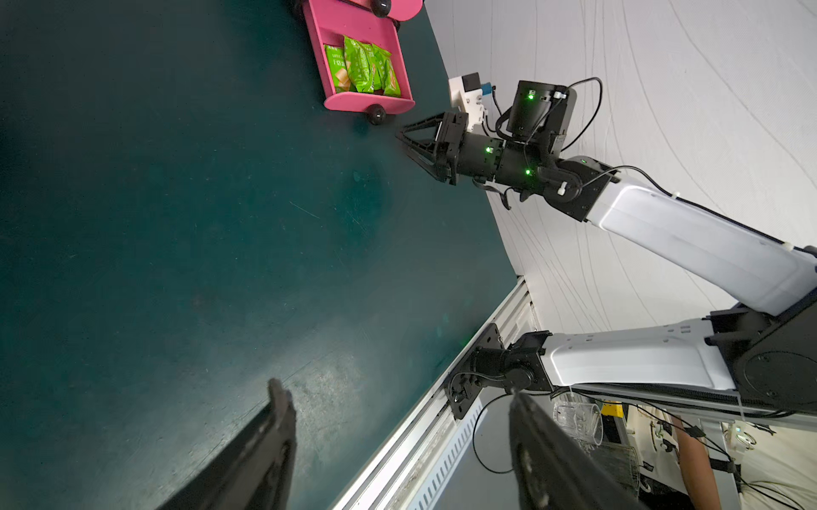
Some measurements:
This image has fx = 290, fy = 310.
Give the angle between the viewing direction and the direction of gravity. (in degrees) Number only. 45
